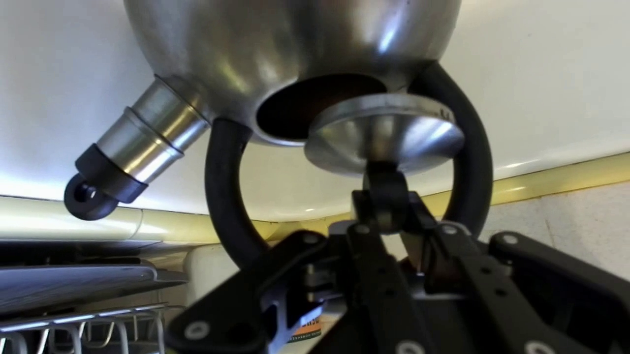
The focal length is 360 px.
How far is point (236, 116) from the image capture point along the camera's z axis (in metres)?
0.166

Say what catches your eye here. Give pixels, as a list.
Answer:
- silver lid [389, 137]

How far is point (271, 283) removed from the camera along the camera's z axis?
0.098m

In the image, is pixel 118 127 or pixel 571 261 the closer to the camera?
pixel 571 261

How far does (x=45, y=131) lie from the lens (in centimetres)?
21.1

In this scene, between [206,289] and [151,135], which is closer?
[151,135]

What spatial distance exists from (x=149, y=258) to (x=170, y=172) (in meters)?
0.126

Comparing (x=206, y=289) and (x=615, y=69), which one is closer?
(x=615, y=69)

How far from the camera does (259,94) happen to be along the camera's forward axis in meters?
0.150

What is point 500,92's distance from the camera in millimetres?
304

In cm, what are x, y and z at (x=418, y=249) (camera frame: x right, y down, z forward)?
(3.8, 2.7, 13.6)

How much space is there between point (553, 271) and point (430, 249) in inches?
1.39

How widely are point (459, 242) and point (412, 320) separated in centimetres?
5.1

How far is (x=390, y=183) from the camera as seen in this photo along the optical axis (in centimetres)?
15.0

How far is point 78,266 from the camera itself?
22.6 cm

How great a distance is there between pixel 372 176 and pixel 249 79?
0.212ft

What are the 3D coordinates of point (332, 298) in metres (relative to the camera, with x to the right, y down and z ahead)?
(0.005, 0.042, 0.126)

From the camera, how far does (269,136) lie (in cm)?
17.5
